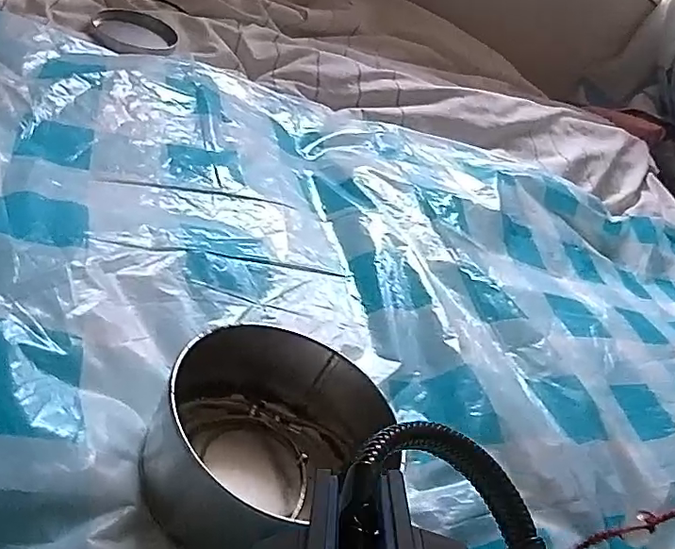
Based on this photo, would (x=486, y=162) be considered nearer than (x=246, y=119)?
No

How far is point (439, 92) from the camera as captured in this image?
0.76 meters

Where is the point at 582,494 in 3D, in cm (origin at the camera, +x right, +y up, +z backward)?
(14.4, -12.6, -30.1)

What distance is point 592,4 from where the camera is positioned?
3.837 feet

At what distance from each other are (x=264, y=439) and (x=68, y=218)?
0.536 ft

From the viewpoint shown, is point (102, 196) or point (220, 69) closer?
point (102, 196)

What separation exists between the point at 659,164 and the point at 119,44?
3.390ft

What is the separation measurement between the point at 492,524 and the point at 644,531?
0.454 ft

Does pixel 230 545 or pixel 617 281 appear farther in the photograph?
pixel 617 281

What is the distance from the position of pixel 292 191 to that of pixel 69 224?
0.646 feet

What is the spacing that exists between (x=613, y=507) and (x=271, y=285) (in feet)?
0.83

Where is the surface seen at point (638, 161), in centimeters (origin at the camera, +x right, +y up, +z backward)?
(57.5, 23.1, -100.1)

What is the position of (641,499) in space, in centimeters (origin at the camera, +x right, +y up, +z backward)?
(20.5, -14.6, -33.0)

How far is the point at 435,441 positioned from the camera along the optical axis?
14.3 centimetres

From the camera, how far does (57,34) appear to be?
0.47m

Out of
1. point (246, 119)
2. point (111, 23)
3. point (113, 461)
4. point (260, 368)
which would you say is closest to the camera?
point (113, 461)

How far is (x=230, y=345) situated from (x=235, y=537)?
3.40 inches

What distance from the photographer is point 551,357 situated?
406 millimetres

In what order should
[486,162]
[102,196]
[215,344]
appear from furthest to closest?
[486,162] > [102,196] > [215,344]

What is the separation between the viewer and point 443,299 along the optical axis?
1.337 ft

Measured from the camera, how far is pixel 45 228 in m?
0.28

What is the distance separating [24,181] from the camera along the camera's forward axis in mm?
313

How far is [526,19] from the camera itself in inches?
45.70
